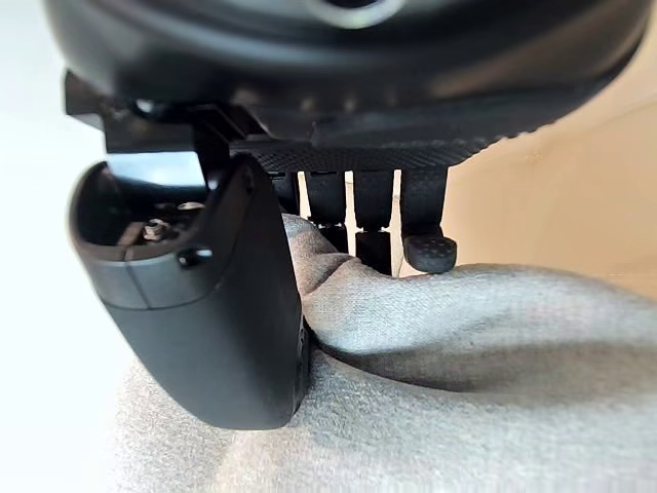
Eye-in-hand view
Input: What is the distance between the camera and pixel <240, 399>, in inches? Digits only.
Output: 2.8
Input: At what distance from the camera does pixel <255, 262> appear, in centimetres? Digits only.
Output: 6.1
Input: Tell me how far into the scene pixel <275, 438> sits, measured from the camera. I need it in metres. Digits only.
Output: 0.092
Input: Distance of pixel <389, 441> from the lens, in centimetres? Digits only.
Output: 8.4
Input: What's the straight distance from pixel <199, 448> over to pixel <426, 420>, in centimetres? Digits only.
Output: 7.3
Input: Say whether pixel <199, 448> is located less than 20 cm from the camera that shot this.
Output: Yes.
